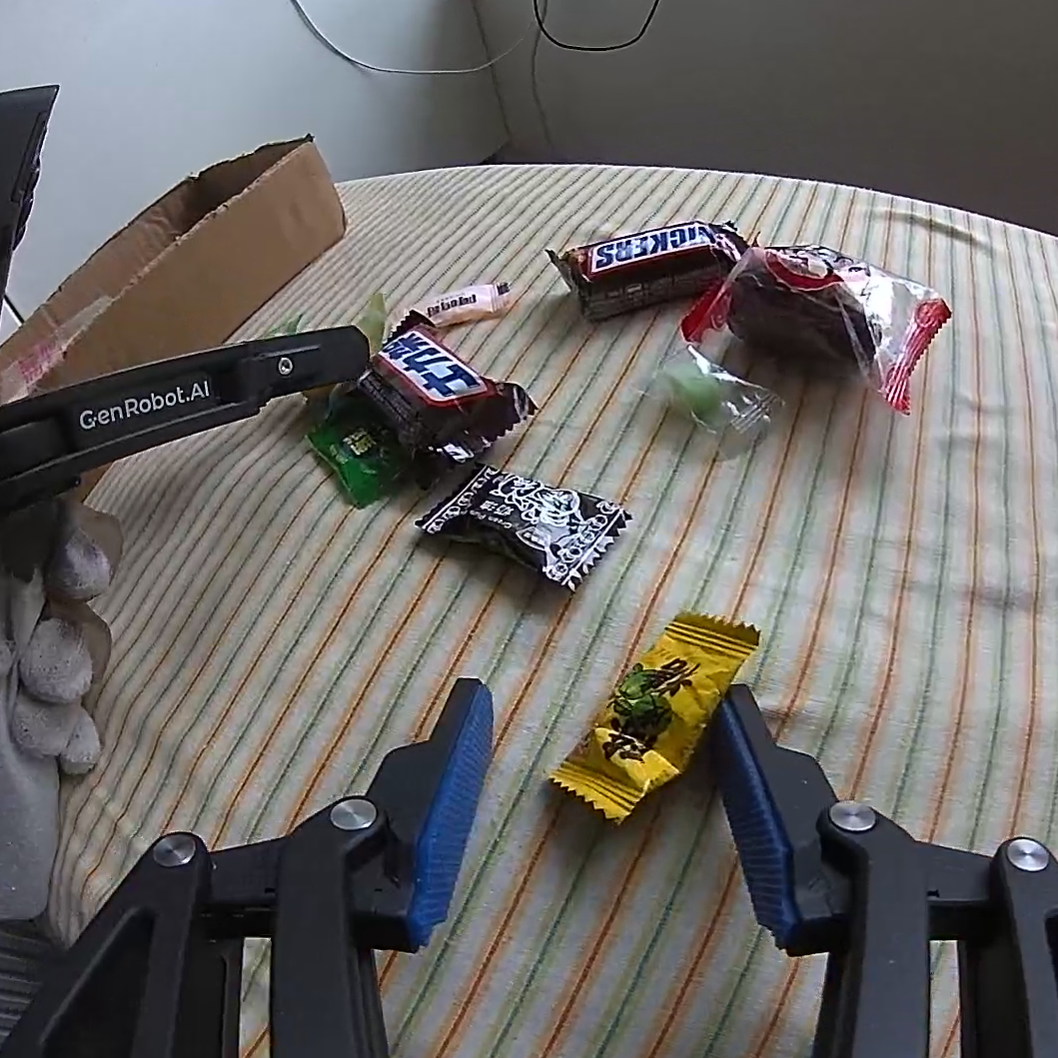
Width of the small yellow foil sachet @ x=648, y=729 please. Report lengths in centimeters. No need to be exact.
2 cm.
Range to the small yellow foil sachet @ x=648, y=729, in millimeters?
112 mm.
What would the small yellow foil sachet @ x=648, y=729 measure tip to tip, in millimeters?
45 mm.
